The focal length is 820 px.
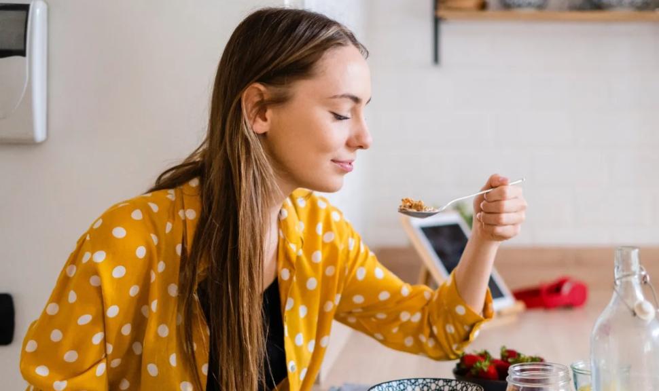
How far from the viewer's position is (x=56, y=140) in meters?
1.57

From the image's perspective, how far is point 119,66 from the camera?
1559 millimetres

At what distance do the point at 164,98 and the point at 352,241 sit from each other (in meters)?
0.45

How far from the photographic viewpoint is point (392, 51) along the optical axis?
2.51 meters

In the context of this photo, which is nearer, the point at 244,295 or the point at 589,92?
the point at 244,295

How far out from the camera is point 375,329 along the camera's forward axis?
5.05ft

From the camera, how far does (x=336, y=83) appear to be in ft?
4.08

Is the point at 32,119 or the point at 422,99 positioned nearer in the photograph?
the point at 32,119

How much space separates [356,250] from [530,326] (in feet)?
2.65

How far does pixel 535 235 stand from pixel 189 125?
136cm

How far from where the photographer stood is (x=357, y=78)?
4.15ft

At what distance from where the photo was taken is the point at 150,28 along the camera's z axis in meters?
1.55

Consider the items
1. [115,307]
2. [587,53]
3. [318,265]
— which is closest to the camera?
[115,307]

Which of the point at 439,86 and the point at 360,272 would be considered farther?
the point at 439,86

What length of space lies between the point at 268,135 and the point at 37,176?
0.56 meters

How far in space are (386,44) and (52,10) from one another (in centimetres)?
118

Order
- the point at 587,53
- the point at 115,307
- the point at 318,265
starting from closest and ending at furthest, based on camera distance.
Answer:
the point at 115,307
the point at 318,265
the point at 587,53

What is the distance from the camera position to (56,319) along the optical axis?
3.89 feet

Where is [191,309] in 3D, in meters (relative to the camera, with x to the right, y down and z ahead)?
(-0.21, 0.17, 1.26)

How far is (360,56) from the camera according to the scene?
1.30 meters

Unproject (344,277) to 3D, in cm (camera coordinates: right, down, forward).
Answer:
(3, 15, 148)

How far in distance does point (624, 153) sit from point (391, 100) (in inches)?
28.7

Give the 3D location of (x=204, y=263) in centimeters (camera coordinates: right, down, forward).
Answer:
(-19, 11, 127)
